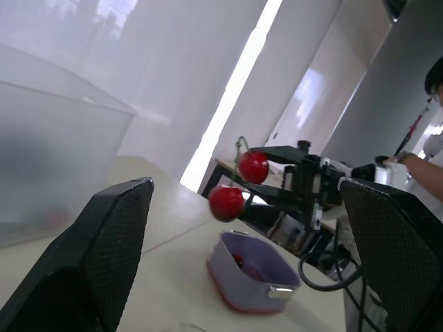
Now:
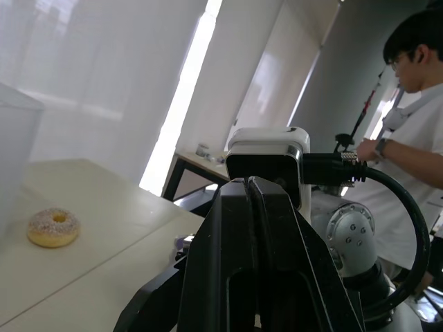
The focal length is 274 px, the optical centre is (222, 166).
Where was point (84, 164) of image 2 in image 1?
[140, 160]
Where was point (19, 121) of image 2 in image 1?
[115, 120]
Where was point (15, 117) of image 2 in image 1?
[114, 117]
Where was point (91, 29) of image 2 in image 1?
[157, 42]
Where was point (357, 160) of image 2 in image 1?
moved
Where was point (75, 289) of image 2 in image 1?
[139, 262]
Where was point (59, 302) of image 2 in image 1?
hidden
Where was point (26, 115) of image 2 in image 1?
[121, 116]
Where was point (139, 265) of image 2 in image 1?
[187, 252]
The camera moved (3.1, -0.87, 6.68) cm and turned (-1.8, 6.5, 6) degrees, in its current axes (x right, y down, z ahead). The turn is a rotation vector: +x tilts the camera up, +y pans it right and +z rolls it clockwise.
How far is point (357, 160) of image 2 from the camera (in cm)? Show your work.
In image 1: it moved, so can't triangulate
Depth by eye: about 14.6 cm
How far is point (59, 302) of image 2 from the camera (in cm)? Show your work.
In image 1: hidden, so can't triangulate
Depth by eye: about 34.4 cm
